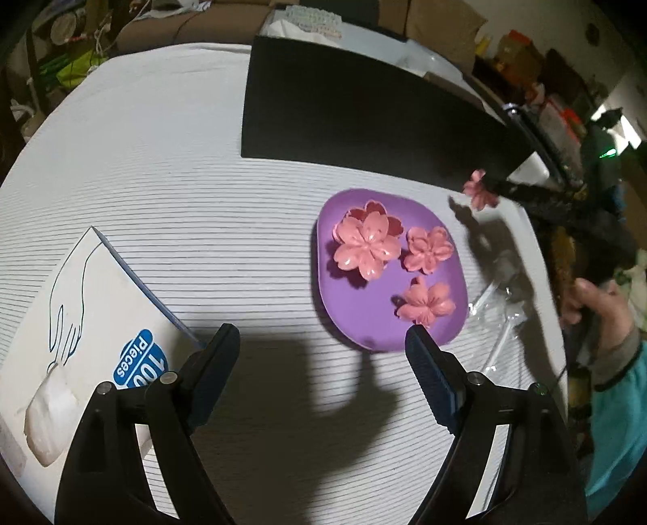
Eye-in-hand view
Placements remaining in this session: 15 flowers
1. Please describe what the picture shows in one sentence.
A wide-angle view from above a white-covered table shows pink flower-shaped objects on a purple dish, a box at the left marked with the word "Pieces", black gripper jaws at the bottom, and a person's hand at the right.
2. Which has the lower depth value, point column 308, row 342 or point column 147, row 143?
Going with point column 308, row 342.
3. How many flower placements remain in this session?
There are 15 flower placements remaining in this session.
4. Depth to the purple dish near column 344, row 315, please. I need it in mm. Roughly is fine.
Approximately 167 millimeters.
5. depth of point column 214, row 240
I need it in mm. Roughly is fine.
It's about 168 millimeters away.
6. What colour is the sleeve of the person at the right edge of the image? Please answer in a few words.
Teal or turquoise.
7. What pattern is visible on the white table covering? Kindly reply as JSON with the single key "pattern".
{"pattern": "parallel lines"}
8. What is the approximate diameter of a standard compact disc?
A standard compact disc is approximately 12 centimetres in diameter.
